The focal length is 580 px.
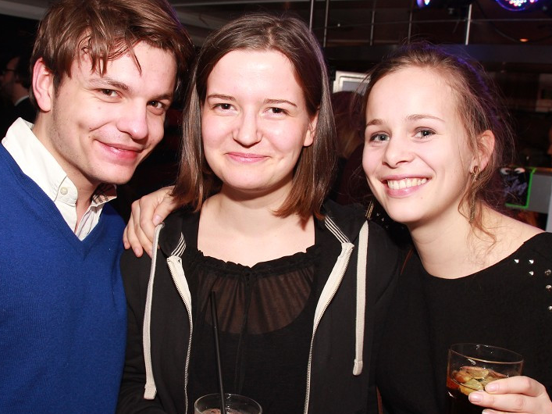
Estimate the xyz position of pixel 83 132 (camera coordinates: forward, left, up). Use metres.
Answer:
(1.40, 0.47, 0.18)

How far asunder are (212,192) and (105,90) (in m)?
0.56

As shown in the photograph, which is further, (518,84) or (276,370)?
(518,84)

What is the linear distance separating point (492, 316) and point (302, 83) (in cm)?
77

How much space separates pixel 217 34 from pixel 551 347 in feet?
3.82

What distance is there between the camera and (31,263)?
127 centimetres

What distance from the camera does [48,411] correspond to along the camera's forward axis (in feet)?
4.21

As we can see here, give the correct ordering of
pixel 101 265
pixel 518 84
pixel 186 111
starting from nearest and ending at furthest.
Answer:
1. pixel 101 265
2. pixel 186 111
3. pixel 518 84

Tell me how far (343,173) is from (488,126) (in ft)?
5.71

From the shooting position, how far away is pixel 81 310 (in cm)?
137

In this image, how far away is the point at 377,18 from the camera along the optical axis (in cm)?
833

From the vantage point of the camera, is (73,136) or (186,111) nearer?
(73,136)

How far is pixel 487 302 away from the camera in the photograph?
4.84ft

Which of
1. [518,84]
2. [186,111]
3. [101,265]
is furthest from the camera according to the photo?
[518,84]

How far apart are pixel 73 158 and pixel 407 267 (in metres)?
0.96

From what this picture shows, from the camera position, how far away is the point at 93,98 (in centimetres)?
140

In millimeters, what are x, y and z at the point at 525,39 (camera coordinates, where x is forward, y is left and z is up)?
(7832, -3233, 2178)

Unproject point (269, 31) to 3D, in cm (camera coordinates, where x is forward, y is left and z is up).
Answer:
(158, 2, 47)

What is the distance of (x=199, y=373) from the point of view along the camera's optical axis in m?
1.51

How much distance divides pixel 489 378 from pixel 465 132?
2.06 feet

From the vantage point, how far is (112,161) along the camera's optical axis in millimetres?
1421

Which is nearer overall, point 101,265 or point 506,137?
point 101,265

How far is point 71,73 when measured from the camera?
4.62ft
